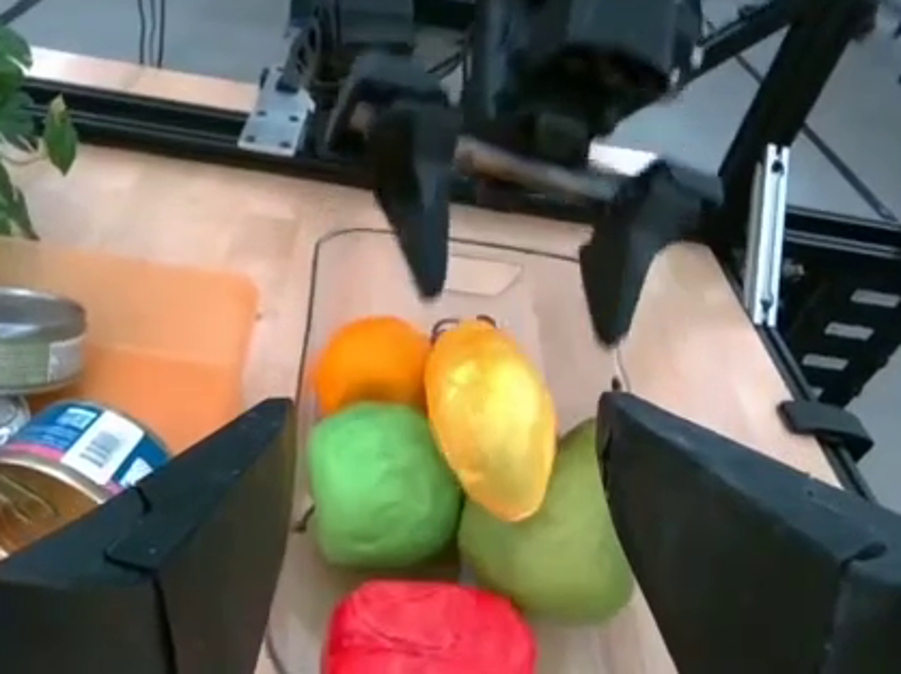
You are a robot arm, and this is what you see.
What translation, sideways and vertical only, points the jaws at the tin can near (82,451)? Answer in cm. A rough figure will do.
left: 13 cm, down: 10 cm

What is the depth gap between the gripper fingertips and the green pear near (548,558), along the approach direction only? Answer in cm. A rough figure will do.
13 cm

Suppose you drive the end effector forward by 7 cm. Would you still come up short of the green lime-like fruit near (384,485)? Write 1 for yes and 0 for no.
1

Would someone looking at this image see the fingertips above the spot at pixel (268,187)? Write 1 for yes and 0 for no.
0

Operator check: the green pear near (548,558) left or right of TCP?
right

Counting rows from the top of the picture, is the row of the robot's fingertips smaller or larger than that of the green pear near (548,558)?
smaller

